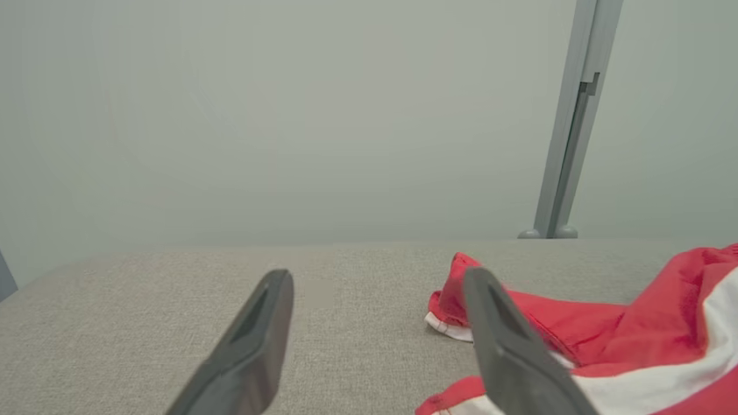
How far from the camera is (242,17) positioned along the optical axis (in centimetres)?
62.9

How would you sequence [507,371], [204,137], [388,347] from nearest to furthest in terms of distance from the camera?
[507,371] < [388,347] < [204,137]

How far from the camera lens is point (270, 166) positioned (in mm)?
708

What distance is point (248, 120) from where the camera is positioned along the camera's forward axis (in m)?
0.68

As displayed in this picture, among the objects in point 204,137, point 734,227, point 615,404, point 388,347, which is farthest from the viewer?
point 734,227

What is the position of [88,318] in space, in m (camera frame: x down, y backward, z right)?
(0.087, -0.337, -0.220)

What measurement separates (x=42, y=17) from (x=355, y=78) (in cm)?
43.6

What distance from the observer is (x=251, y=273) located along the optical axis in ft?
1.29

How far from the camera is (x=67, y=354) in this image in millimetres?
297

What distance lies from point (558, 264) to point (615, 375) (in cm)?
20.6

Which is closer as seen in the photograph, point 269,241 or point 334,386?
point 334,386

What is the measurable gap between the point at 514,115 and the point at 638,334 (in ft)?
1.65

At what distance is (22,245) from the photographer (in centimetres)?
75.7

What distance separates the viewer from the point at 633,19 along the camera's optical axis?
0.64m

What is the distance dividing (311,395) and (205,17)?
565mm

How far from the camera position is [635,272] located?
0.37 meters

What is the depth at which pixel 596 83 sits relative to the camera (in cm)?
67.7

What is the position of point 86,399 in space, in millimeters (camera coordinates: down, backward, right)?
(117, -255, -172)

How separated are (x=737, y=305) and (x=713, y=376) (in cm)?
5.4

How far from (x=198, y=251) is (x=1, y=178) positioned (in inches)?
19.64

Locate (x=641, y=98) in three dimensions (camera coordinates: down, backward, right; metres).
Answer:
(-0.176, -0.683, 0.438)

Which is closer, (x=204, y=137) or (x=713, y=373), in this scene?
(x=713, y=373)

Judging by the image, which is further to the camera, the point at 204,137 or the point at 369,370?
the point at 204,137
